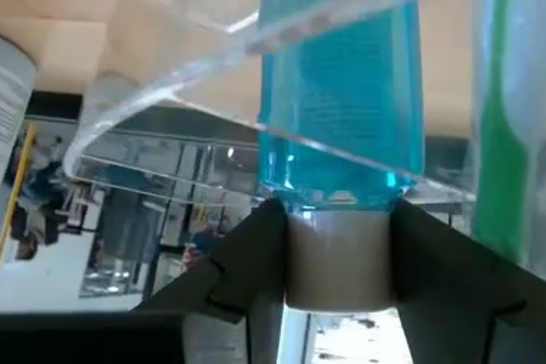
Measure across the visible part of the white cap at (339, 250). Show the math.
Real size ≈ 1.9 cm
Opposite edges: (339, 211), (339, 311)
Size in the image = 311 − 211 = 100 px
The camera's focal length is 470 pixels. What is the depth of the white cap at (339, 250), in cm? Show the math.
Depth = focal length × real size ÷ size in the image = 470 × 1.9 ÷ 100 = 8.9 cm
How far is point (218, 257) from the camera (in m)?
0.075
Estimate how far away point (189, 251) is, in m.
2.976
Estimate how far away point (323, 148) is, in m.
0.092
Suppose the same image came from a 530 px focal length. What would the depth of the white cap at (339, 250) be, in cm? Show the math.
Depth = focal length × real size ÷ size in the image = 530 × 1.9 ÷ 100 = 10.1 cm
